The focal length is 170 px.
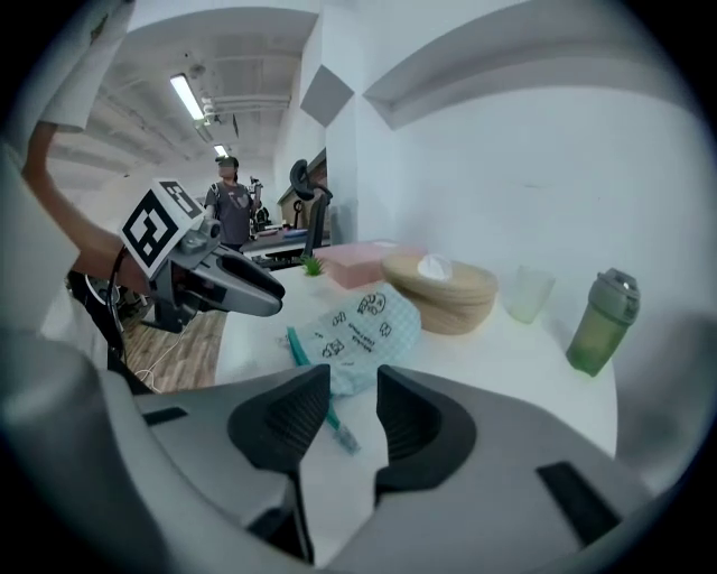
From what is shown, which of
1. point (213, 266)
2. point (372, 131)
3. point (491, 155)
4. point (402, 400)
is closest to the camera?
point (402, 400)

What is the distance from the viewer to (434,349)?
0.737ft

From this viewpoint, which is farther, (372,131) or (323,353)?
(372,131)

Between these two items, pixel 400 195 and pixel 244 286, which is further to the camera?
pixel 400 195

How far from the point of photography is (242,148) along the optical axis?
10.126ft

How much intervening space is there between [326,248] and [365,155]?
17.59 inches

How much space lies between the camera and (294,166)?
24.87 inches

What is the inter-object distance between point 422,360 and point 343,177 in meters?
0.84

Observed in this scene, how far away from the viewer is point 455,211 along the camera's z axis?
0.50 meters

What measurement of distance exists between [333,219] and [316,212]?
299mm

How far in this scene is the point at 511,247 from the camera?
14.65 inches

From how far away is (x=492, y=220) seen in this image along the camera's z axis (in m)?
0.40

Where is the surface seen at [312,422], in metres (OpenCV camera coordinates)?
(-0.029, 0.087, 0.085)

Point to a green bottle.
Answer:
[601,318]

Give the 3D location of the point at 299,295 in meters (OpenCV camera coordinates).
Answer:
(-0.137, 0.030, 0.382)

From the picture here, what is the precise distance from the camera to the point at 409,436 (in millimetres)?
67

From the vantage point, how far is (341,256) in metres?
0.47

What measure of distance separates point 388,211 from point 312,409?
80.9 cm
